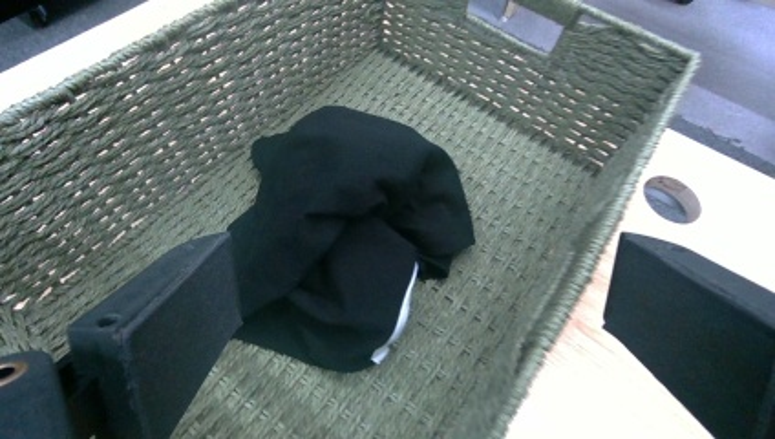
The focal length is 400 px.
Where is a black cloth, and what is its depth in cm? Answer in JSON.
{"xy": [359, 214], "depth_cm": 21.4}
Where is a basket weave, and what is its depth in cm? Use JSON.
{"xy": [130, 178], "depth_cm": 25.8}
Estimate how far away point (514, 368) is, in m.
0.150
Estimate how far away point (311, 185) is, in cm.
21.2
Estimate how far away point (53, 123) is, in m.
0.201
